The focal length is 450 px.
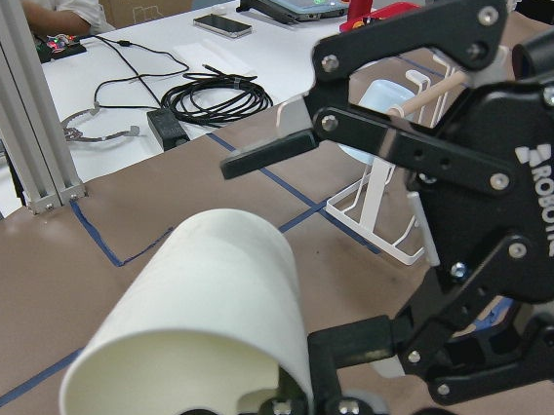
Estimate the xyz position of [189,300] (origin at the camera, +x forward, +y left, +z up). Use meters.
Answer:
(0.125, 0.024, -0.026)

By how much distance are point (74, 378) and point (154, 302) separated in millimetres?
35

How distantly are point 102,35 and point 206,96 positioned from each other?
0.441 metres

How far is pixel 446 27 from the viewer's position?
136 millimetres

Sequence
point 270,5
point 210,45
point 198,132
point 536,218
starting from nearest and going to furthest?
point 536,218 < point 198,132 < point 210,45 < point 270,5

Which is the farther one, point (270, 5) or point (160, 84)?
point (270, 5)

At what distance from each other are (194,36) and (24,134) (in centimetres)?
80.6

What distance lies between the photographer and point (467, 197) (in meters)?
0.149

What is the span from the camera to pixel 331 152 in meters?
0.692

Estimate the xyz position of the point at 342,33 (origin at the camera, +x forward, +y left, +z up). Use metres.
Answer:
(0.143, -0.021, 0.055)

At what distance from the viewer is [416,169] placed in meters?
0.145

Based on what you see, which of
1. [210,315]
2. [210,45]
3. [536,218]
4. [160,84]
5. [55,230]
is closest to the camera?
[210,315]

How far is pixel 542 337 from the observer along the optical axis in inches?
6.35

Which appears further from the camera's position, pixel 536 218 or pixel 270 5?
pixel 270 5

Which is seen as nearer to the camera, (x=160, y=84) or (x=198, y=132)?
(x=198, y=132)

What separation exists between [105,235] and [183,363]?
427 millimetres

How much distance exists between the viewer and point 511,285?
156mm

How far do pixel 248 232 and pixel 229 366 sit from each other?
0.163 ft

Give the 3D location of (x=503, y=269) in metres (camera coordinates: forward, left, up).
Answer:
(0.153, -0.077, -0.021)

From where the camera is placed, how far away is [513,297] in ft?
0.524

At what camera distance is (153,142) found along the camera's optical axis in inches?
32.75

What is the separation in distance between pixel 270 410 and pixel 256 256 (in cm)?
5.8

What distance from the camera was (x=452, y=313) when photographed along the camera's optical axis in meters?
0.161
